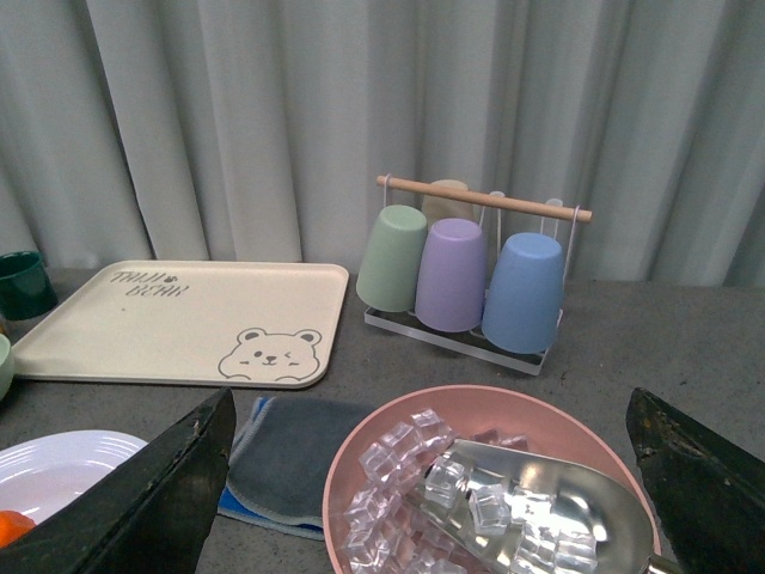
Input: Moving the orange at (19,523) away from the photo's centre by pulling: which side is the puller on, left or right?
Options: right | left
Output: left
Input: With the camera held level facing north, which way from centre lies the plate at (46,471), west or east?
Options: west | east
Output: west
